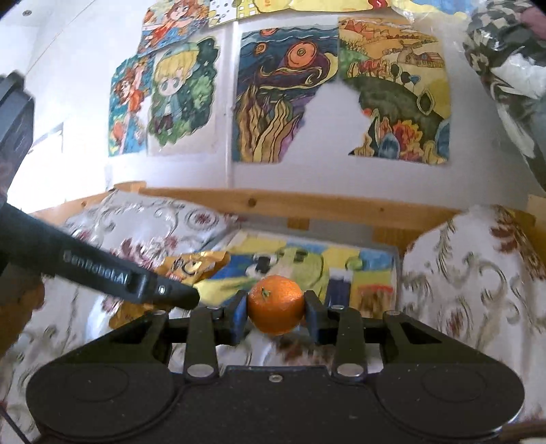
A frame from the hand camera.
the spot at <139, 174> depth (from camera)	29.5 inches
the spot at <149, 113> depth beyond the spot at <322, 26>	8.5 inches
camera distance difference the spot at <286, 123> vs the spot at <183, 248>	4.2 inches
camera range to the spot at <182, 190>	24.5 inches
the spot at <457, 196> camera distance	18.8 inches
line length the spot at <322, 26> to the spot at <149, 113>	22.6 inches
